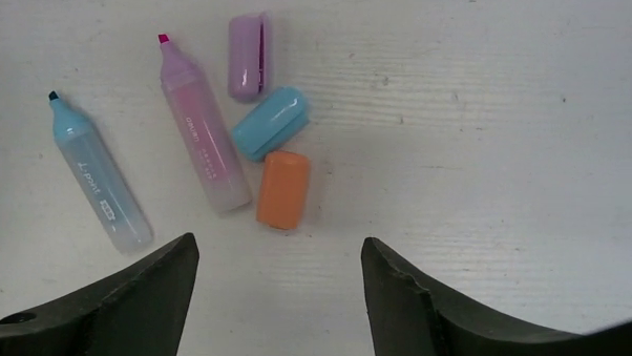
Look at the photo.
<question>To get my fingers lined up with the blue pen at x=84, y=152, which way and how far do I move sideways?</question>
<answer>Left: 116 mm</answer>
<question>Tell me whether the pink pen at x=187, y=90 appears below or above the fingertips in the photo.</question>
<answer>Above</answer>
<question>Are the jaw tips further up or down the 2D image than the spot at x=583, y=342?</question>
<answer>Up</answer>
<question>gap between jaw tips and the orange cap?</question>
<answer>Approximately 75 mm</answer>
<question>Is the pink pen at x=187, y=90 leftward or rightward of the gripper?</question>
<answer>Left</answer>
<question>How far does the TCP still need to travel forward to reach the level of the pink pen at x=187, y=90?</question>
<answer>Approximately 103 mm</answer>
